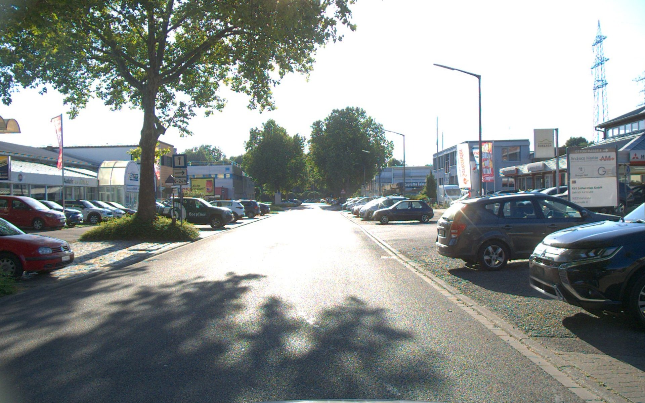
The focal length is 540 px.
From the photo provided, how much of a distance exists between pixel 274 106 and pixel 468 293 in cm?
1842

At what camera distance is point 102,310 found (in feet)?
27.0

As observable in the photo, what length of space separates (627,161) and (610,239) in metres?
30.3

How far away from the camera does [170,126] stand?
2471 cm

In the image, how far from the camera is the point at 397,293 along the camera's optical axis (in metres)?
9.35

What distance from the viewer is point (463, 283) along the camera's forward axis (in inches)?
397

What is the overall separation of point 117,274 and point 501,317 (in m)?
9.39

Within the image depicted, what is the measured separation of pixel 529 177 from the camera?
47219 millimetres

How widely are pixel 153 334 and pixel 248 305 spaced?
1.95m

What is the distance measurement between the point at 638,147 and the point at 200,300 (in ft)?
118

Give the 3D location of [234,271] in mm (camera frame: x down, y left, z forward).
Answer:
(1616, 2159, 12545)

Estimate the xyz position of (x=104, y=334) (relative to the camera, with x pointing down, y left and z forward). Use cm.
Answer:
(156, 268, 650)

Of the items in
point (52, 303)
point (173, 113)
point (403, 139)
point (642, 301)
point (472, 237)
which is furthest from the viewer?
point (403, 139)

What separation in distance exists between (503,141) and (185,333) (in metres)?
65.8

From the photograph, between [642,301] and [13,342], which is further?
[13,342]

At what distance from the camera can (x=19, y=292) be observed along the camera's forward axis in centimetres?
1009

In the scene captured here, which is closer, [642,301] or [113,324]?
[642,301]

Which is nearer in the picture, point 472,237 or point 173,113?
point 472,237

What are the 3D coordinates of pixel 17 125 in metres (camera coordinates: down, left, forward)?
(-4.09, 18.33, 32.11)

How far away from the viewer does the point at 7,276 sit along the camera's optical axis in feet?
33.0

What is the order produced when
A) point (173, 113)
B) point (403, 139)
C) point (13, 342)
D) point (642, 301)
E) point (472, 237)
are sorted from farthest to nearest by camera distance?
point (403, 139) → point (173, 113) → point (472, 237) → point (13, 342) → point (642, 301)

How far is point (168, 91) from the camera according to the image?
28.6 metres

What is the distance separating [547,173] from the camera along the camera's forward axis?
4338cm
